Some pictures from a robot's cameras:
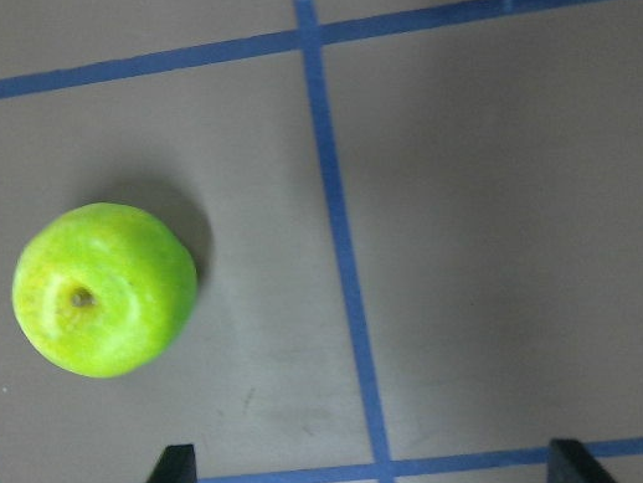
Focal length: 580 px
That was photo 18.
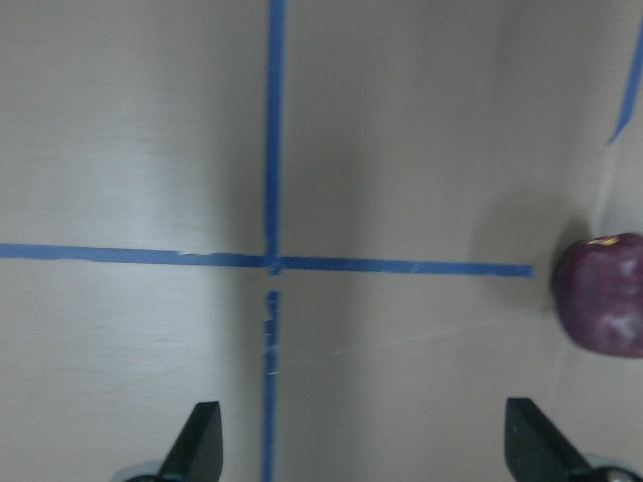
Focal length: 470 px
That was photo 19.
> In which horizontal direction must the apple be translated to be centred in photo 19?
left
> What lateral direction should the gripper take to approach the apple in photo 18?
left
